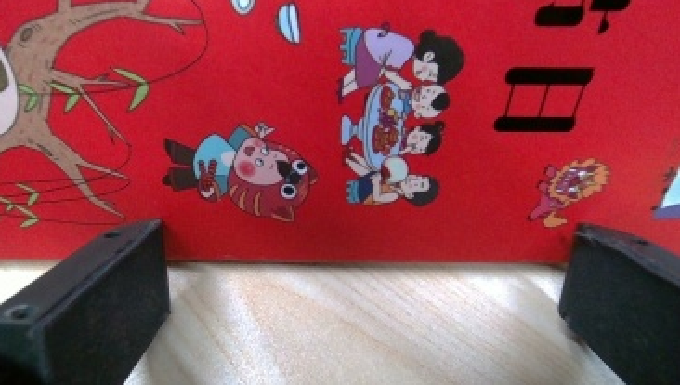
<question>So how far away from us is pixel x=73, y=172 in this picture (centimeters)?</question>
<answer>7.4 centimeters from the camera.</answer>
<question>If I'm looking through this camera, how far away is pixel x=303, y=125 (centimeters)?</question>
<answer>Approximately 7.1 centimeters.</answer>
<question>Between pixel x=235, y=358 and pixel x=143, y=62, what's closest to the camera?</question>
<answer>That would be pixel x=143, y=62.</answer>
